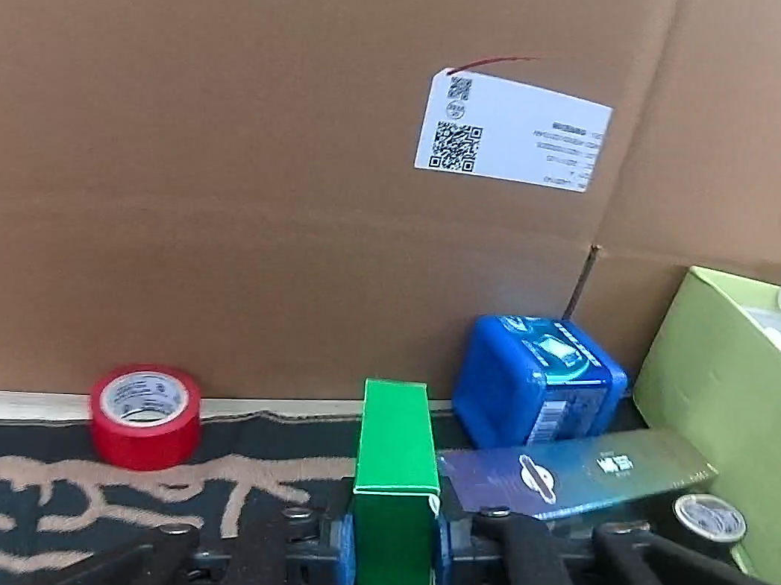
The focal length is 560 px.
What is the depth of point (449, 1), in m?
0.161
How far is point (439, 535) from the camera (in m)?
0.105
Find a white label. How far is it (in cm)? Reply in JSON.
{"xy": [484, 124], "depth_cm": 19.4}
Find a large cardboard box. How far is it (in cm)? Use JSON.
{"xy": [115, 103], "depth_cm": 15.3}
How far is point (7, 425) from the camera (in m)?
0.187
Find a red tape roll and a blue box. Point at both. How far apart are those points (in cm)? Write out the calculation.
Red tape roll: pixel (144, 410), depth ~ 19.9 cm
Blue box: pixel (534, 379), depth ~ 21.4 cm
Offset across the image ~ 15.2 cm
Depth offset = 21.4 - 19.9 = 1.5 cm
Total distance = sqrt(offset across the image**2 + depth offset**2) = sqrt(15.2**2 + 1.5**2) = 15.3 cm
